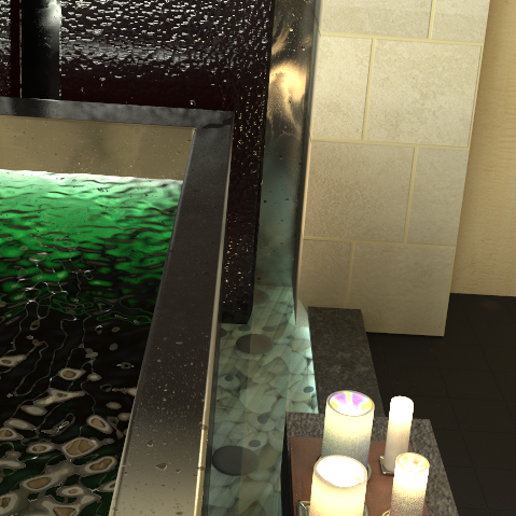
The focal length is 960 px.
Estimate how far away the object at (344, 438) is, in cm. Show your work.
Opposite edges: (373, 402), (367, 477)
Actual span: about 14.8 cm
Span in pixels = sqrt((373 - 367)^2 + (477 - 402)^2) = 75 px
Depth = focal length * actual span / span in pixels = 960 * 14.8 / 75 = 189.4 cm
